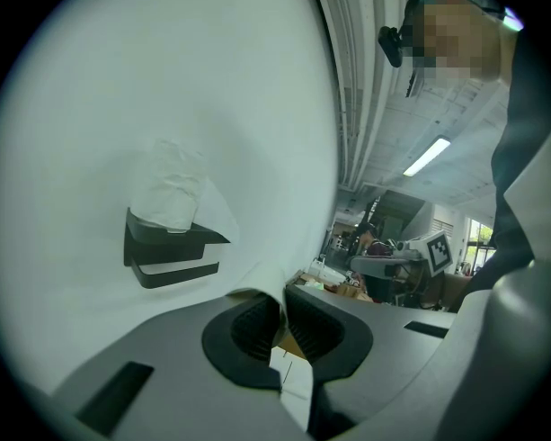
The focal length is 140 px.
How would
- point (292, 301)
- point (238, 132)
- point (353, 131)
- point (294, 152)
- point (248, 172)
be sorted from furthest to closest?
point (353, 131)
point (294, 152)
point (248, 172)
point (238, 132)
point (292, 301)

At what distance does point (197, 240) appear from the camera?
207mm

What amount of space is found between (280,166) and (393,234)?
188.51 inches

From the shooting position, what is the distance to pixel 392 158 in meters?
2.370

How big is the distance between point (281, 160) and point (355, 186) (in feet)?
14.707

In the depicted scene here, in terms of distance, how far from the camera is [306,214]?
1.223 m

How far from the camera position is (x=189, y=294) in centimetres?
29.5

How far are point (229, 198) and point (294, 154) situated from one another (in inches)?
18.46

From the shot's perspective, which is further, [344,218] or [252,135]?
[344,218]

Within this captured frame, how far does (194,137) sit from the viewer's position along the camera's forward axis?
0.225 meters

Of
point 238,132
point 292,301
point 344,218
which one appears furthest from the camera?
point 344,218

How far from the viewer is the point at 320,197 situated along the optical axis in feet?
5.400

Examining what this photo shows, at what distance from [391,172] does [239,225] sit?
4.182m

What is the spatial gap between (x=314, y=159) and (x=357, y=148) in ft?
6.115

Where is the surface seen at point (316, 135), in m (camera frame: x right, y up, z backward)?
(0.318, 0.665, -0.934)

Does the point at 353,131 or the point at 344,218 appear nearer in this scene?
the point at 353,131

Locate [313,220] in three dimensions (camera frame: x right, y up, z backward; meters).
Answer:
(0.447, -0.005, -1.569)

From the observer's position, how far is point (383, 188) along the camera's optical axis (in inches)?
142.80

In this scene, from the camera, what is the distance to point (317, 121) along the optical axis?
34.51 inches

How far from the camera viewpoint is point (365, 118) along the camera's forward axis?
134.6 centimetres

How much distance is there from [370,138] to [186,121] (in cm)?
250.5

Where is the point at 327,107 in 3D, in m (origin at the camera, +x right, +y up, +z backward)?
(0.502, 1.112, -1.056)

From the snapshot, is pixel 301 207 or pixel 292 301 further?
pixel 301 207
